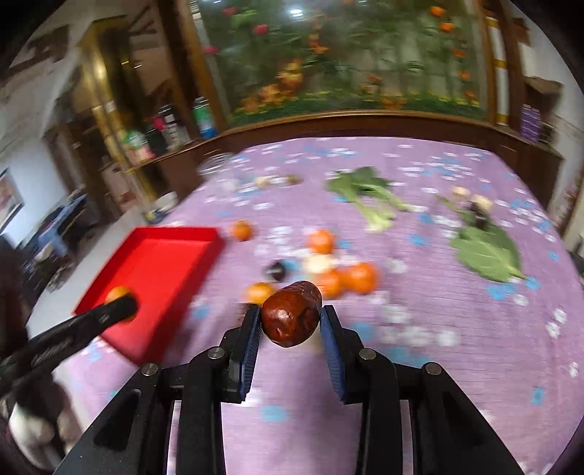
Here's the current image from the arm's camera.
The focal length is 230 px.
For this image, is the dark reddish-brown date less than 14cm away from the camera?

Yes.

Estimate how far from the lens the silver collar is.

Not found.

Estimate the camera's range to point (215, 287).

29.3cm.

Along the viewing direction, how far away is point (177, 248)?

37.3cm.

